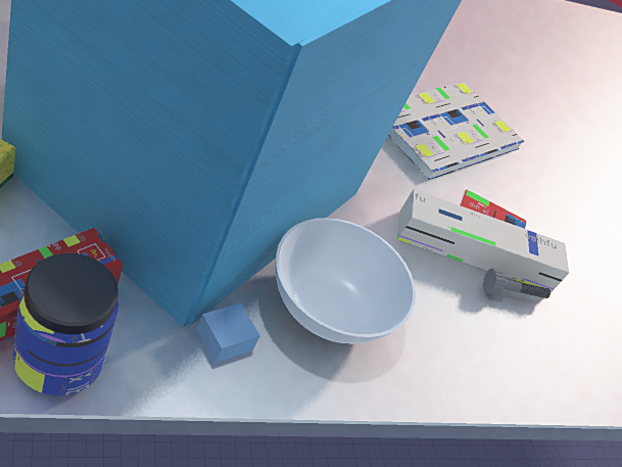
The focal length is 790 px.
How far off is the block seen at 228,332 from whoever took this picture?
71cm.
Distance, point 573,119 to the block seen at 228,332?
74cm.
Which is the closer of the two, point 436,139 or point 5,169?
Point 5,169.
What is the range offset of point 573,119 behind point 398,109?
38cm.
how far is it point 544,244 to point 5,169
59cm.
